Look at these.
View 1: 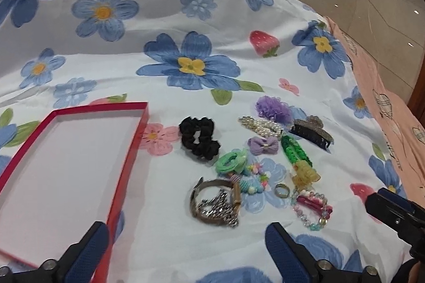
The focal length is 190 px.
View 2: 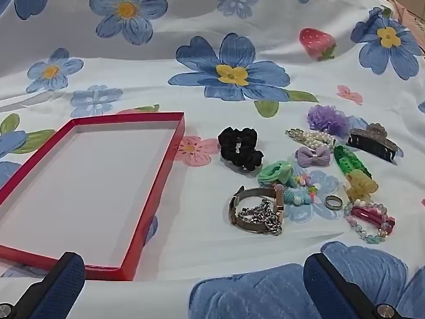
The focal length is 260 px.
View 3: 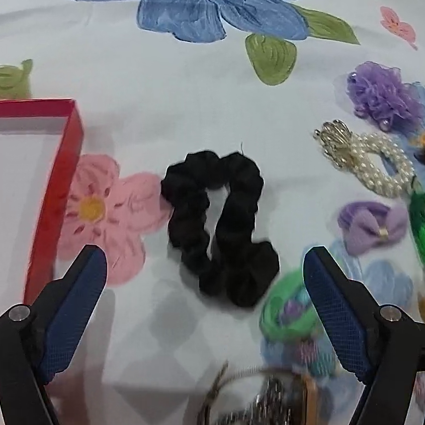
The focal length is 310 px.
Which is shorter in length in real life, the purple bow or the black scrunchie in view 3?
purple bow
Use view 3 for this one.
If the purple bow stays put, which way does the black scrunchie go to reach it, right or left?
right
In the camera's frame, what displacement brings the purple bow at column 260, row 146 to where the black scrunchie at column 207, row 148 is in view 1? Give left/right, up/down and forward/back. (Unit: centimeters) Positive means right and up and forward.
(-8.5, -0.8, -2.2)
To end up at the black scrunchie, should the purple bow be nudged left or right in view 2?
left
